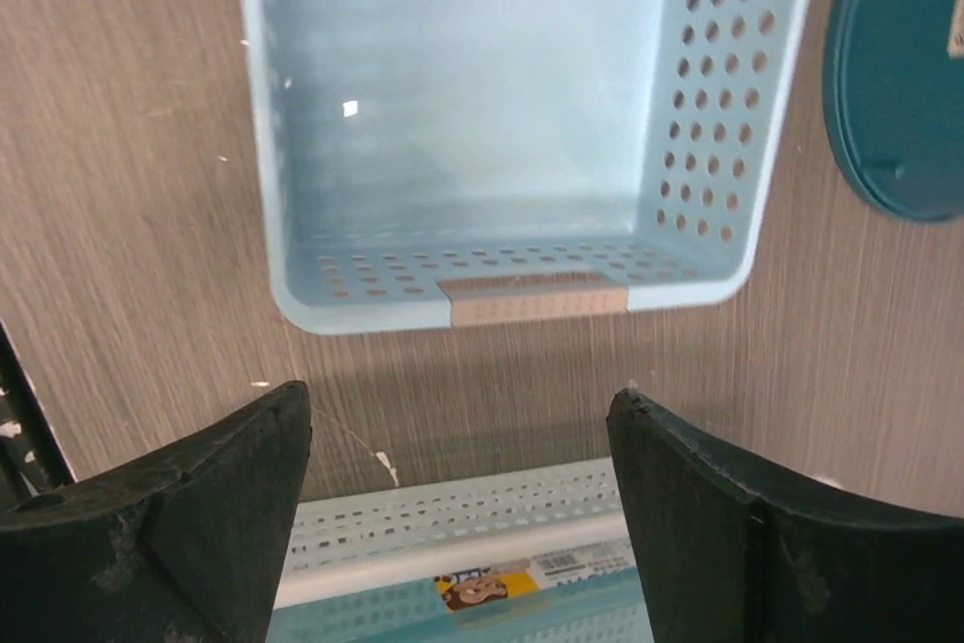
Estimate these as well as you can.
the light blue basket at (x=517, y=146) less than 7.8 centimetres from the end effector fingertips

No.

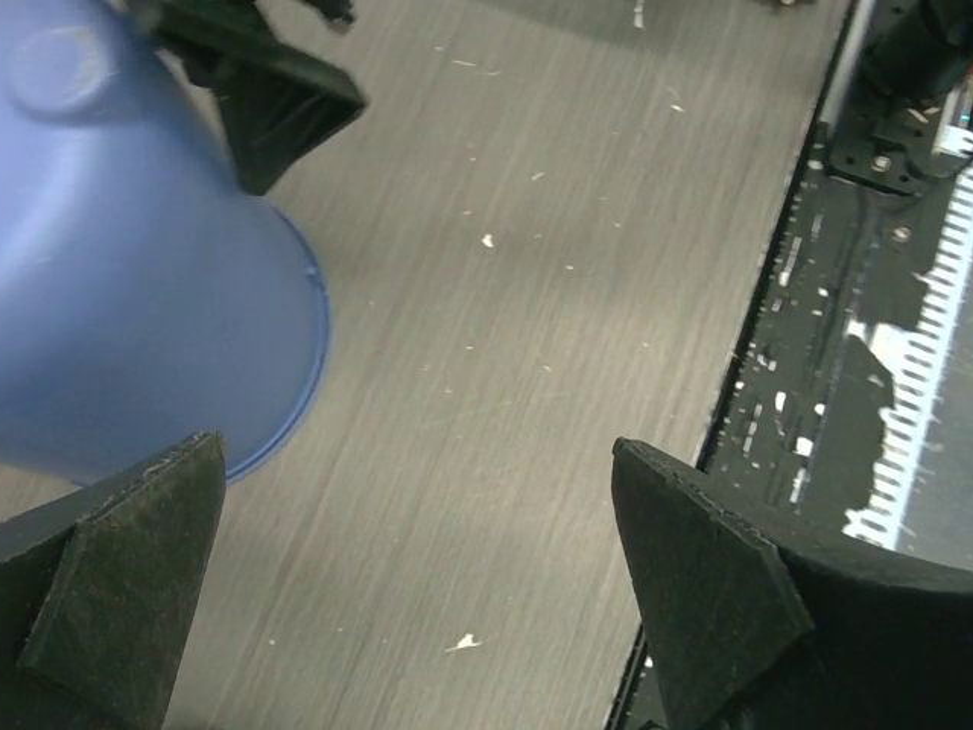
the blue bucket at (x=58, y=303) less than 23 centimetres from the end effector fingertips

Yes.

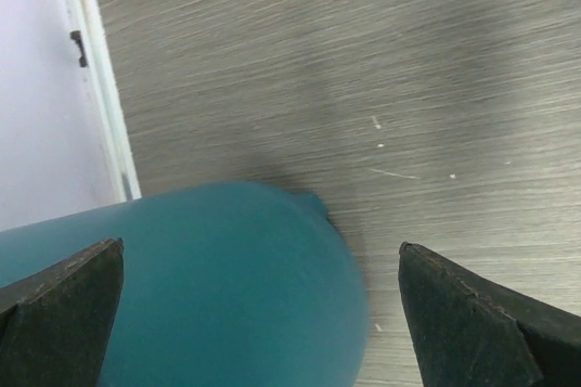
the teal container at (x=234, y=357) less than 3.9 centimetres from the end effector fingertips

No.

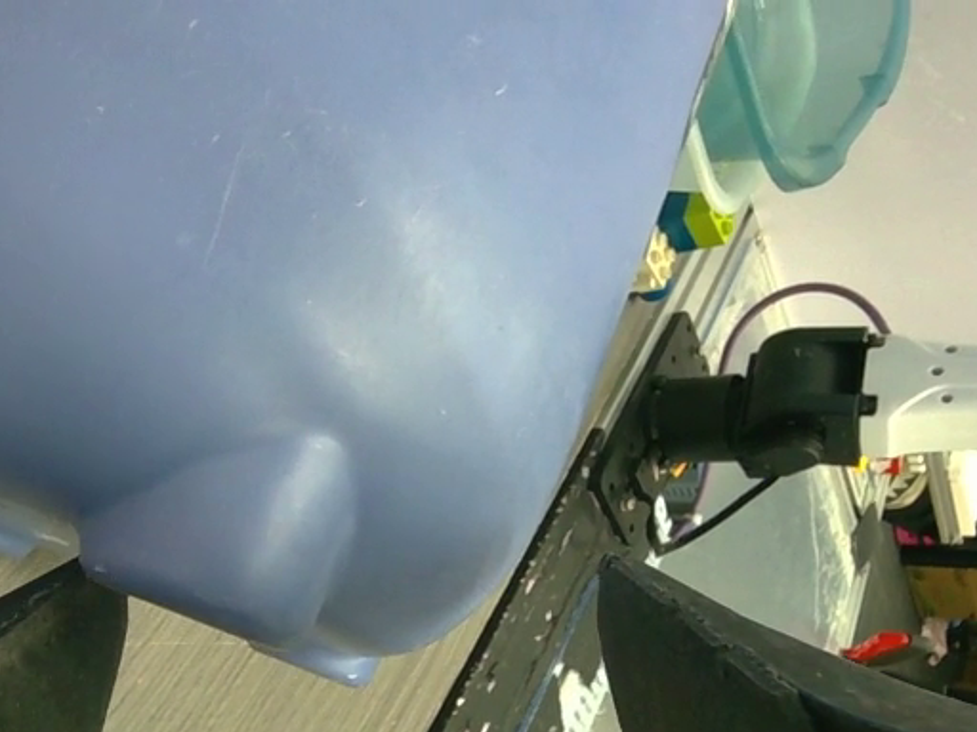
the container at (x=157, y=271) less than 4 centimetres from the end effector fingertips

No.

